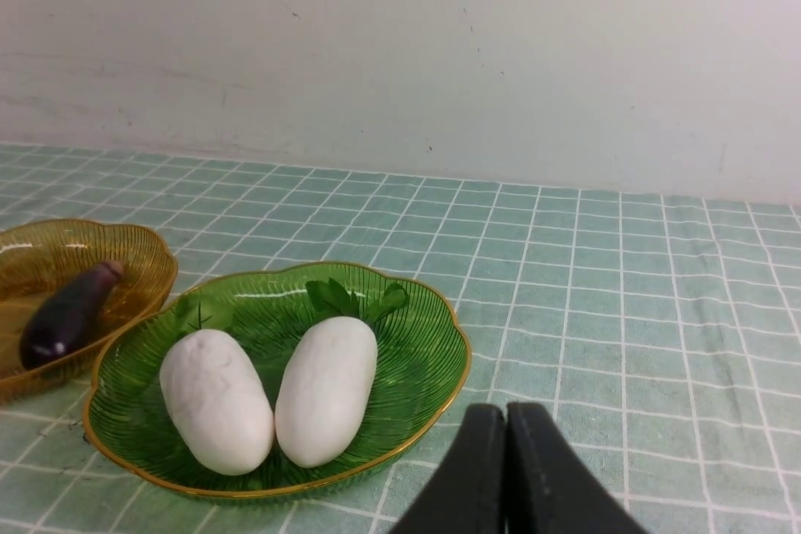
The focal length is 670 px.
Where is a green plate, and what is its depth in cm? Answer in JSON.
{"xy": [425, 353], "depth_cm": 51.7}
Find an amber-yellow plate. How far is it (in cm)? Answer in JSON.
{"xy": [49, 249], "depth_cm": 61.0}
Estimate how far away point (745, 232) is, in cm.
71.6
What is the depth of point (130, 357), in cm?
48.1
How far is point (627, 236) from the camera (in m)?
0.708
